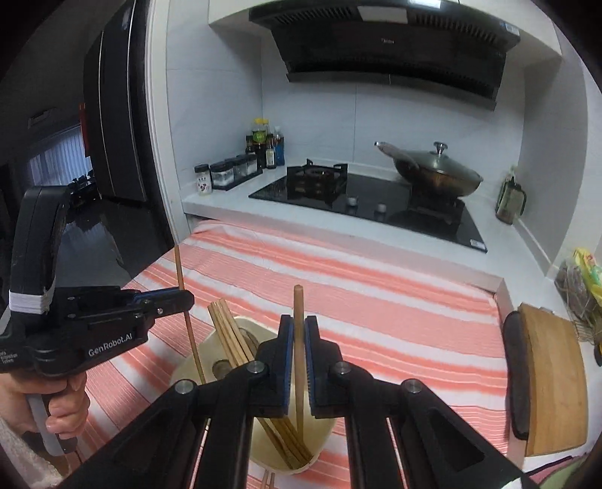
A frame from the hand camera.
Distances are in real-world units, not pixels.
The direct distance between the point at (465, 310) and the point at (383, 212) works out to 35 centimetres.
The picture puts the point at (383, 212) at a depth of 61 centimetres.
The point at (321, 312) has a depth from the camera of 41 centimetres.
A string stretched from the point at (418, 210) to the point at (170, 326) would measure 73 centimetres.
A string stretched from the point at (154, 220) to the point at (410, 329) would measure 94 centimetres.
The distance between the lens and the point at (465, 310) is 39 centimetres.
Depth comparison of the point at (410, 329) and the point at (154, 220): the farther is the point at (154, 220).
